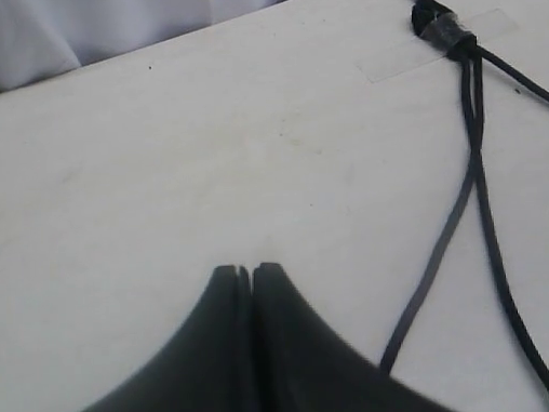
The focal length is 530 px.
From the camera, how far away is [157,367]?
0.075 metres

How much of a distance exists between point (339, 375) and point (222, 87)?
419mm

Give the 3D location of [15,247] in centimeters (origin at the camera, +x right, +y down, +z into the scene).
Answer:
(-19.4, 3.1, 39.3)

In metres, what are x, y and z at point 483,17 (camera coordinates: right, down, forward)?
(0.188, -0.170, 0.487)

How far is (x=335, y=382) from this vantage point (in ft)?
0.231

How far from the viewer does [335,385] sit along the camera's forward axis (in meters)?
0.070

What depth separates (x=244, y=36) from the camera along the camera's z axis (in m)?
0.501

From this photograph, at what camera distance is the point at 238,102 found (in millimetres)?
456

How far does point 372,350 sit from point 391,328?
0.064 ft

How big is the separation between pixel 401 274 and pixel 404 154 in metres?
0.101

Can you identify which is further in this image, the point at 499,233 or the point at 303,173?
the point at 303,173

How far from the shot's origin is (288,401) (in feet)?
0.214

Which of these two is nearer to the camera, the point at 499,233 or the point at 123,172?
the point at 499,233

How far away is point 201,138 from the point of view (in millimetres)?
437

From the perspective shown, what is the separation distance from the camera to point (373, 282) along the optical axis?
1.178 feet

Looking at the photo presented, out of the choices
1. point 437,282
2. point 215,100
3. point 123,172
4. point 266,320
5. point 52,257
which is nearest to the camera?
point 266,320

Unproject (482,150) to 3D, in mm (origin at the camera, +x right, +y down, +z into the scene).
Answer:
(156, -42, 409)

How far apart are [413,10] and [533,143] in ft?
0.537

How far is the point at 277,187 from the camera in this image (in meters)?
0.405

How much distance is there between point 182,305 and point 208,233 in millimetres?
57

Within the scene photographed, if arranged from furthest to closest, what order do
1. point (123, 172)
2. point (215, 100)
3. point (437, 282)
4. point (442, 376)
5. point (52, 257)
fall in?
point (215, 100), point (123, 172), point (52, 257), point (437, 282), point (442, 376)

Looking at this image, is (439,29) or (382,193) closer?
(382,193)

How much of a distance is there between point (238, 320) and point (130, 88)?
1.388 ft
